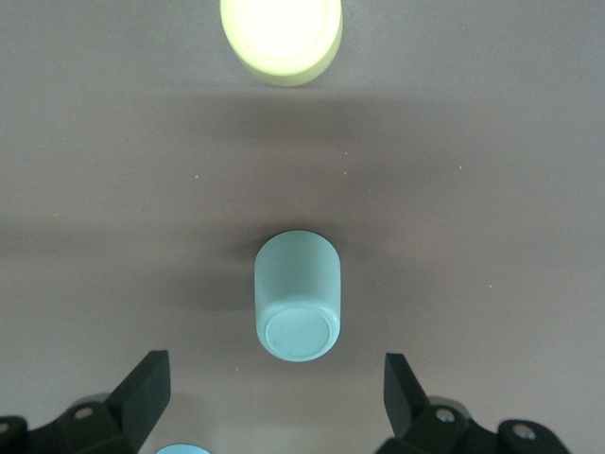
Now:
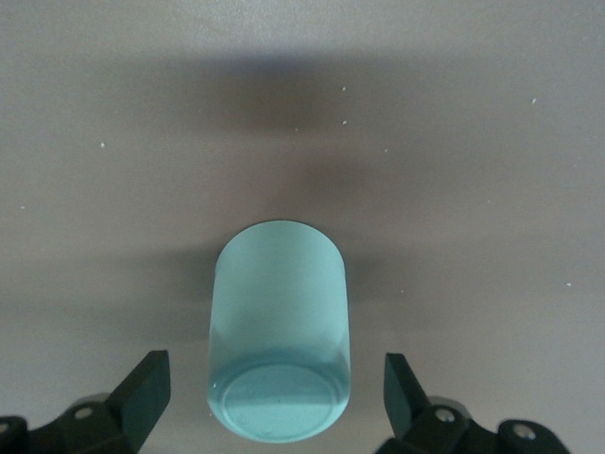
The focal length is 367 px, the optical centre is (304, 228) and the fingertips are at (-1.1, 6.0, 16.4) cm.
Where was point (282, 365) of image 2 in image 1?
[302, 308]
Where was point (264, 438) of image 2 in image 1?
[287, 357]
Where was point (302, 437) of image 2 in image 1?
[310, 357]
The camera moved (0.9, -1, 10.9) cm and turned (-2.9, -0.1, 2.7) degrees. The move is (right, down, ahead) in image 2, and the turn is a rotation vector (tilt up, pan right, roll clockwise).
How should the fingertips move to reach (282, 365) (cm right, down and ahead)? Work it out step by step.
Same point in image 1: (302, 308)
Lens distortion: small
Corrected for the turn = (302, 308) rotated by (2.9, 0.1, -2.7) degrees = (306, 289)
Shift in y = 289 - 365 = -76 px
Pixels from centre = 289 - 228 = 61 px
Depth = (focal length * move down - pixels from centre * move ahead) / shift = (367 * (-1) - 61 * 10.9) / (-76) = (-367 - 664.9) / (-76) = -1031.9 / (-76) = 13.6 cm
Right of the camera = (x - centre x) * depth / focal length = (282 - 304) * 13.6 / 367 = -0.8 cm
Down from the camera = (y - centre y) * depth / focal length = (365 - 228) * 13.6 / 367 = 5.1 cm
From the fingertips = (right, down, depth) - fingertips = (-0.8, 5.1, 13.6) - (-1.1, 6.0, 16.4) = (0.3, -0.9, -2.8) cm
Is that point where the fingertips would close? maybe
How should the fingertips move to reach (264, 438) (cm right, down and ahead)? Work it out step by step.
Same point in image 1: (287, 357)
Lens distortion: small
Corrected for the turn = (287, 357) rotated by (2.9, 0.1, -2.7) degrees = (293, 337)
Shift in y = 337 - 438 = -101 px
Pixels from centre = 337 - 228 = 109 px
Depth = (focal length * move down - pixels from centre * move ahead) / shift = (367 * (-1) - 109 * 10.9) / (-101) = (-367 - 1188.1) / (-101) = -1555.1 / (-101) = 15.4 cm
Right of the camera = (x - centre x) * depth / focal length = (264 - 304) * 15.4 / 367 = -1.7 cm
Down from the camera = (y - centre y) * depth / focal length = (438 - 228) * 15.4 / 367 = 8.8 cm
From the fingertips = (right, down, depth) - fingertips = (-1.7, 8.8, 15.4) - (-1.1, 6.0, 16.4) = (-0.6, 2.8, -1.0) cm
Is that point where the fingertips would close? no
